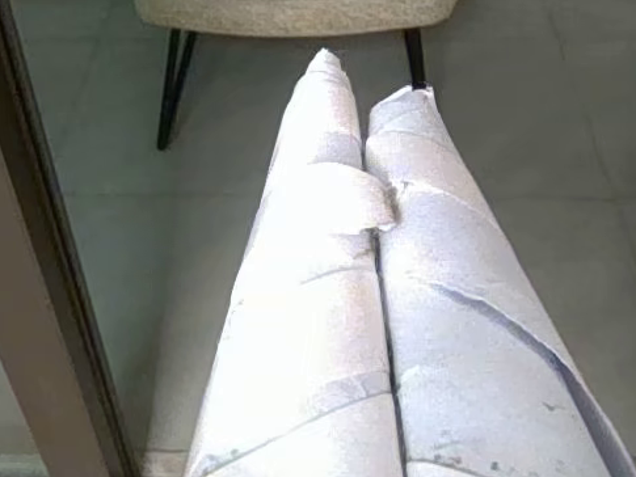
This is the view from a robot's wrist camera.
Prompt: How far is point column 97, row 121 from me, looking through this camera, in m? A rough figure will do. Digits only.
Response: 1.92

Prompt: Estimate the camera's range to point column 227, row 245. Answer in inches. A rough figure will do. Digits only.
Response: 65

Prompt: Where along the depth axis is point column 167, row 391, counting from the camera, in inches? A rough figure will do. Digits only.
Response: 57

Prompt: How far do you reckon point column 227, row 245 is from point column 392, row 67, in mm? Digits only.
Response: 679

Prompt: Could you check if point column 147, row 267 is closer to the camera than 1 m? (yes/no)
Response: no

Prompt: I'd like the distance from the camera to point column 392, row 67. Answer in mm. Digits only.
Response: 2043

